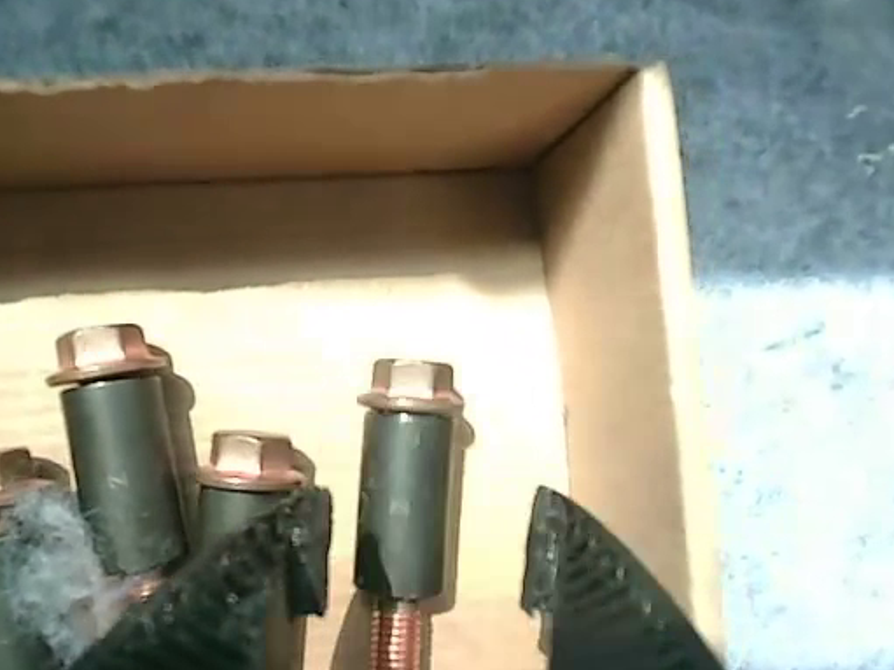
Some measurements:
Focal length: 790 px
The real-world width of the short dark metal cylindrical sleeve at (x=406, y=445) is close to 1.6 cm.
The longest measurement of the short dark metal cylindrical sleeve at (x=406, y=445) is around 3.4 cm.
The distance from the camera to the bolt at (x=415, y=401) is 14.5 cm.
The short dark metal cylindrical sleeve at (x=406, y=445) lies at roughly 14.5 cm from the camera.
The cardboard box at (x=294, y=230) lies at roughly 16.6 cm from the camera.
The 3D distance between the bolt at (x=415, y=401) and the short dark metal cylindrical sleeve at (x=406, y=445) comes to 0.8 cm.
